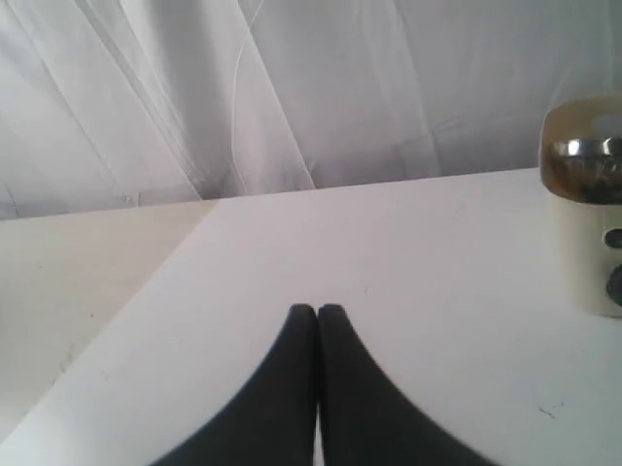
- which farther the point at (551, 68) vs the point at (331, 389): point at (551, 68)
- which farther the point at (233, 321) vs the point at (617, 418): point at (233, 321)
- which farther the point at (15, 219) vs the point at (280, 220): point at (15, 219)
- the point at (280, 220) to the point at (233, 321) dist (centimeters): 26
